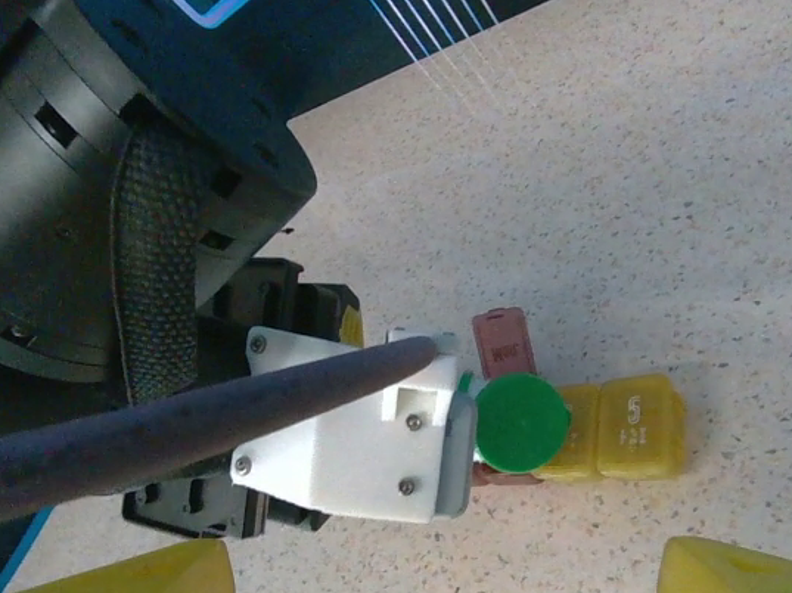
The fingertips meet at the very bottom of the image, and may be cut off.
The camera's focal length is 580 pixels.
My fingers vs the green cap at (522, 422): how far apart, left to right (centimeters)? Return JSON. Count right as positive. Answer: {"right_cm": 3.2}
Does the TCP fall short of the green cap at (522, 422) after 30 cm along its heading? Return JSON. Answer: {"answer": false}
